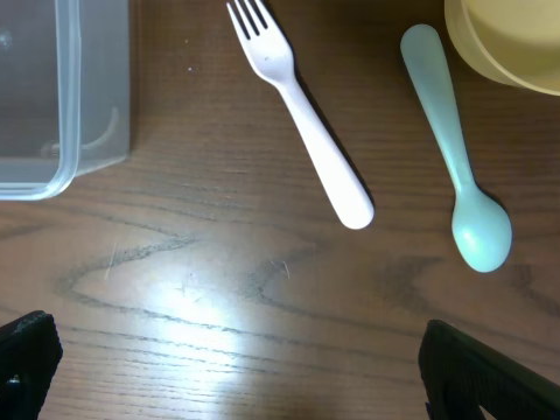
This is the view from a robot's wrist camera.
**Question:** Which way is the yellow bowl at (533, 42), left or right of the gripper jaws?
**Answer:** Right.

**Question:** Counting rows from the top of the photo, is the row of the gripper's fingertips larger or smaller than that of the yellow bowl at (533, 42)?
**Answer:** Larger.

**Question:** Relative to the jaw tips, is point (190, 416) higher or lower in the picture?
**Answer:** Lower.

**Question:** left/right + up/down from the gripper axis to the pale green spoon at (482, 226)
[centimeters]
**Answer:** Right: 15.3 cm, then down: 3.6 cm.

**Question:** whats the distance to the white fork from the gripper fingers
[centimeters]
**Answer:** 19.2 cm.

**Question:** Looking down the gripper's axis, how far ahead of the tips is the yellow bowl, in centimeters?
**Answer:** 16.7 cm.

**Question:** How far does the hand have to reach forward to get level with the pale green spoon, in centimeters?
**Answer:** 13.7 cm.

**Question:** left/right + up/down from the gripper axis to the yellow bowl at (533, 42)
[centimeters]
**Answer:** Right: 17.3 cm, then up: 6.8 cm.

